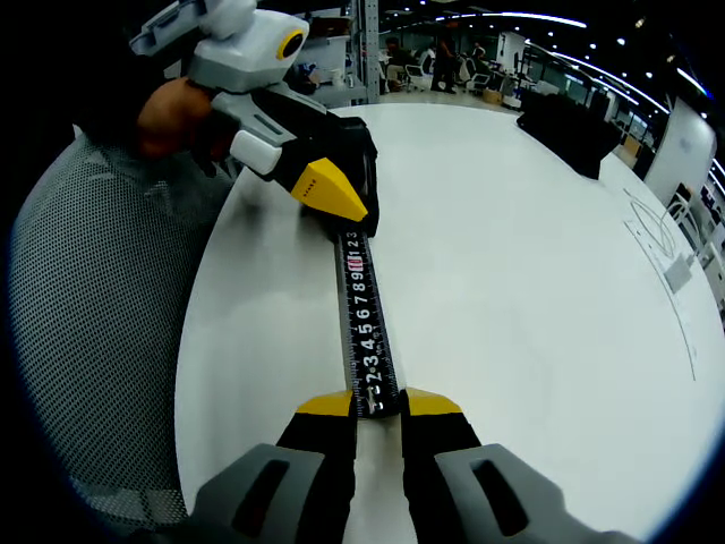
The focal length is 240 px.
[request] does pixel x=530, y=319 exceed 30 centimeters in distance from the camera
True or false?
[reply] false
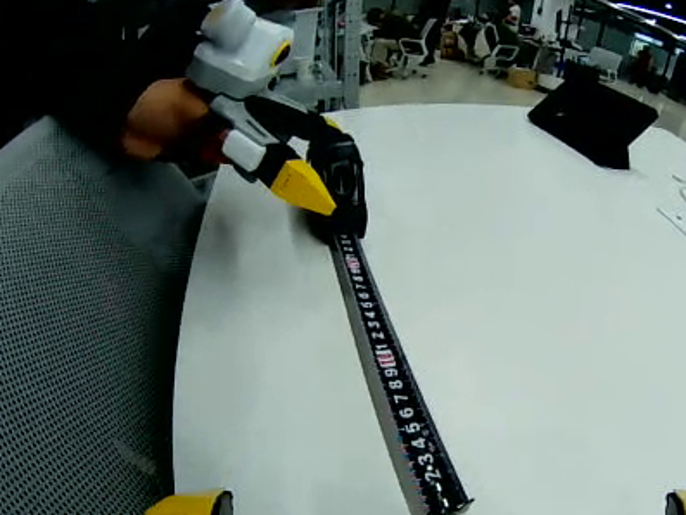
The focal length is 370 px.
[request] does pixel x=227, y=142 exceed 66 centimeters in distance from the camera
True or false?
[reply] false
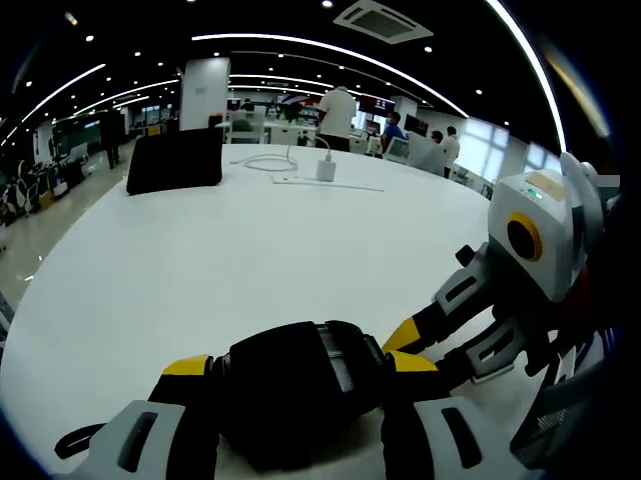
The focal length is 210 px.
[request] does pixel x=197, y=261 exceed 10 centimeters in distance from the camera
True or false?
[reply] true
